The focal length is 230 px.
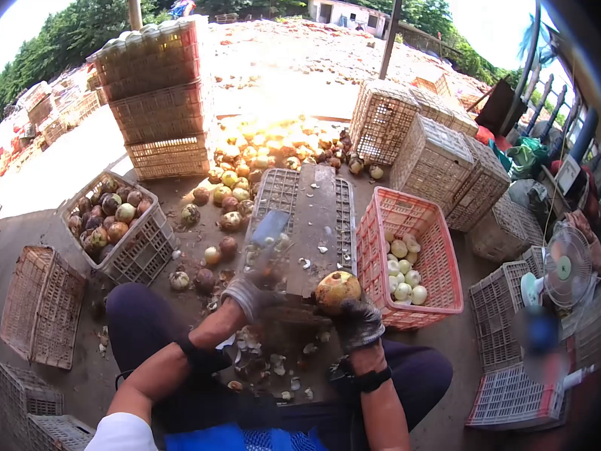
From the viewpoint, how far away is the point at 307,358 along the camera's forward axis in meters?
0.73

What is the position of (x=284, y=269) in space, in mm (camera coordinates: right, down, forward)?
(-43, 121, 622)

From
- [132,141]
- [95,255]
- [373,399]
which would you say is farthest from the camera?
[132,141]

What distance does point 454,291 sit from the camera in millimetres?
691

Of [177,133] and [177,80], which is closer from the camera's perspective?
[177,80]

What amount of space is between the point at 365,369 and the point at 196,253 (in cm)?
80.1

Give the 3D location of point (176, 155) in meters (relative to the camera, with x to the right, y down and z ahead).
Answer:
(-0.628, -0.374, 1.036)

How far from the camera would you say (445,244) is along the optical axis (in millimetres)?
797

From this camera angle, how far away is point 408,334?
2.669ft

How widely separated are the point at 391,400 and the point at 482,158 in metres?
1.12

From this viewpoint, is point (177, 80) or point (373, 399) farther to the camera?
point (177, 80)

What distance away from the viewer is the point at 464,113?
120.0 centimetres

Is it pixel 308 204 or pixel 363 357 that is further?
pixel 308 204

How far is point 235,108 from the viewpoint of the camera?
1625 millimetres

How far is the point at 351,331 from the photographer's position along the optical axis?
33.7cm

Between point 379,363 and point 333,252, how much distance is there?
0.38 meters

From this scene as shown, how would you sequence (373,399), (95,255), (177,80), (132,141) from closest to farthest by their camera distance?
(373,399) < (95,255) < (177,80) < (132,141)

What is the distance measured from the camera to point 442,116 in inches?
44.98

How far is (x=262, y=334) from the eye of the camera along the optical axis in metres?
0.74

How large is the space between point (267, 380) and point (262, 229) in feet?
1.70

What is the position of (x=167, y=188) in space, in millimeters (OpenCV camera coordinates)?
(-705, -209, 1080)

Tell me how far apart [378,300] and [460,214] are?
848 millimetres

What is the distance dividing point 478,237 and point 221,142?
163.7 centimetres
